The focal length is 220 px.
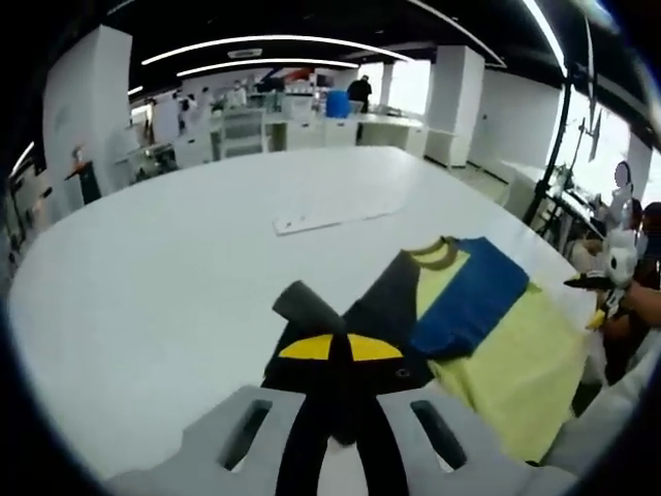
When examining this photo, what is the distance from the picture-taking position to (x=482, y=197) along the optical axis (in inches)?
25.71

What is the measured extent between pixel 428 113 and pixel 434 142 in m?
0.656

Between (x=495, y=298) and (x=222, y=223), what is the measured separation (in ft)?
1.795

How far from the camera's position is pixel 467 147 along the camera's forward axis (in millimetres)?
3531

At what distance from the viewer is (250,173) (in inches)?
25.76

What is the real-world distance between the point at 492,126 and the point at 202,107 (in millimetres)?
4948

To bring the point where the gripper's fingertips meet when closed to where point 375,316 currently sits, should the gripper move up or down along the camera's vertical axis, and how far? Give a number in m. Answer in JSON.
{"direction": "down", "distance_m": 0.044}

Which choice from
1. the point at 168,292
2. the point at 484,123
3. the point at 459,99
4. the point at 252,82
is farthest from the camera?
the point at 252,82

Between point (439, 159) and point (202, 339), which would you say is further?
point (439, 159)

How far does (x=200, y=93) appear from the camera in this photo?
4.010 meters

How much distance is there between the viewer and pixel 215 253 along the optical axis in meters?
0.348

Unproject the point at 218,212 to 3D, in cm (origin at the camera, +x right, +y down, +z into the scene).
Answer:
(-28.4, -7.5, 45.5)

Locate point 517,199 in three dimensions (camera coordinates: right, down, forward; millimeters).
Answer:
(1942, -484, 1764)

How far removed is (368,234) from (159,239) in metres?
0.459

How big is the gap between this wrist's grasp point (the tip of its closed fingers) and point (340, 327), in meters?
0.012

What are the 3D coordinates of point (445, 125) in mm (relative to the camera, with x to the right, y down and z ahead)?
(1984, -2221, 3315)

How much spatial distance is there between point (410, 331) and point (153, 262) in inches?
18.17

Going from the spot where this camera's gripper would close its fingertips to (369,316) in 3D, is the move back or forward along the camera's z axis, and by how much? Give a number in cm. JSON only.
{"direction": "forward", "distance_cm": 15.0}

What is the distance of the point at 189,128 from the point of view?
156.2 centimetres

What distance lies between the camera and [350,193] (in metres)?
0.559

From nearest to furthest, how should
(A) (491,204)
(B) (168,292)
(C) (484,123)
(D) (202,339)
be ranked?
(D) (202,339)
(B) (168,292)
(A) (491,204)
(C) (484,123)

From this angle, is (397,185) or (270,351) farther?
(397,185)

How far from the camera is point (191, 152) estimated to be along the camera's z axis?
1.606 meters

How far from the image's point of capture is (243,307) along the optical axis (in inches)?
10.71

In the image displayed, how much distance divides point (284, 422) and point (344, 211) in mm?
456

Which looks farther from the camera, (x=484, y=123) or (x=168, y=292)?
(x=484, y=123)

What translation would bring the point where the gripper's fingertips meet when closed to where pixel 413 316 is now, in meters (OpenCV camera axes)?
(0.103, 0.048, 0.150)
